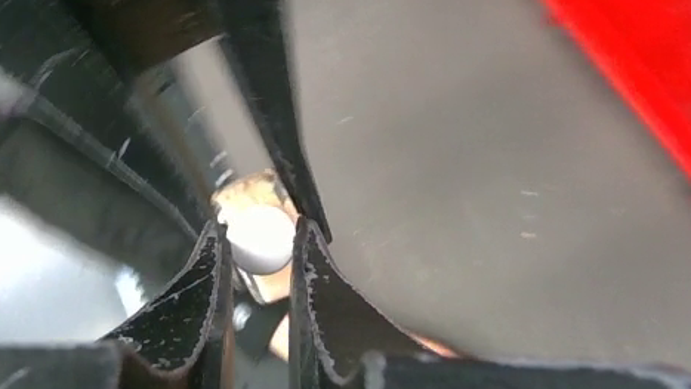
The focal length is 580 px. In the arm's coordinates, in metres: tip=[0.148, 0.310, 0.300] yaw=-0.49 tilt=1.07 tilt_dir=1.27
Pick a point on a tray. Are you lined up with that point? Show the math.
Tray: at (659, 22)
Going straight down, the gripper lands at: (402, 243)
Offset right in the picture ≈ 0.174 m
Offset up in the picture ≈ 0.141 m
Picture right, in the arm's axes = (cos(yaw), sin(yaw)) = (cos(-0.49), sin(-0.49)) = (0.882, -0.471)
Picture up, in the arm's axes = (-sin(yaw), cos(yaw)) = (0.471, 0.882)
Move = offset right * picture right + offset up * picture up = 0.174 * (0.882, -0.471) + 0.141 * (0.471, 0.882) = (0.220, 0.042) m
Target = tip + move = (0.148, 0.310) + (0.220, 0.042) = (0.368, 0.352) m
Distance to move = sqrt(0.220^2 + 0.042^2) = 0.224 m
Lined up (within 0.02 m)? 0.224 >= 0.02, so no
